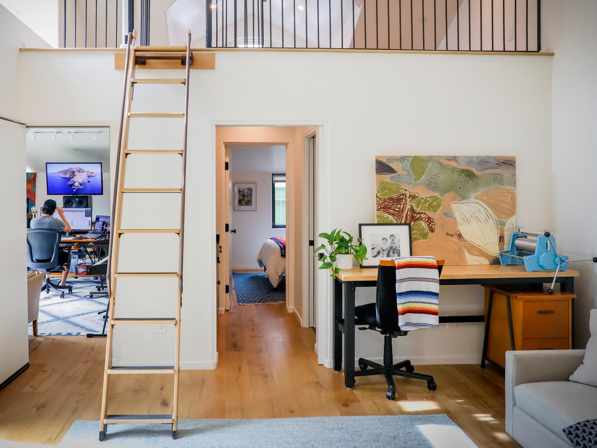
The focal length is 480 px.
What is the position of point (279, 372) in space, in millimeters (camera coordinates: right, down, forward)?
(-144, 1141, 3717)

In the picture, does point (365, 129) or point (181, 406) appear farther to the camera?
point (365, 129)

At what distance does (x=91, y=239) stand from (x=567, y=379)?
6493 millimetres

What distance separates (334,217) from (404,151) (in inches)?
30.3

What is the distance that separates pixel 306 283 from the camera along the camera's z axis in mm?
4969

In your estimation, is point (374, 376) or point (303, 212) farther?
point (303, 212)

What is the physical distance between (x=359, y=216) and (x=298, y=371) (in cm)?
130

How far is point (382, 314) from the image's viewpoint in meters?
3.21

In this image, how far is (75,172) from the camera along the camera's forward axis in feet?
27.9

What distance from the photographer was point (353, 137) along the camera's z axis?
3.82 meters

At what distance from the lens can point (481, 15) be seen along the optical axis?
13.0 feet

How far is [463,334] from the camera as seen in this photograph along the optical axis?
397 cm

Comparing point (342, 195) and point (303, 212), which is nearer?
point (342, 195)

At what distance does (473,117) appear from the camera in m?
3.89

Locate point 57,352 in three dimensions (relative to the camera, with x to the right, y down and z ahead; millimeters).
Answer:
(-2083, 1111, 4193)

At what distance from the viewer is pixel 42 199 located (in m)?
8.61

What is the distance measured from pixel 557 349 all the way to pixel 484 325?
2.66 ft

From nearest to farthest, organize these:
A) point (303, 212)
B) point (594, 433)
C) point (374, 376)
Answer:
1. point (594, 433)
2. point (374, 376)
3. point (303, 212)

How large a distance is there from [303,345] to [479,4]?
13.3ft

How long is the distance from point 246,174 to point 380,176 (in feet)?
19.0

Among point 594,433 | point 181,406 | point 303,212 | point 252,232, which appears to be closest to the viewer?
point 594,433

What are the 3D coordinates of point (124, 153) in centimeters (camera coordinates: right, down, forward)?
(-111, -45, 309)

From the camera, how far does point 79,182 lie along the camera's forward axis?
27.8 feet
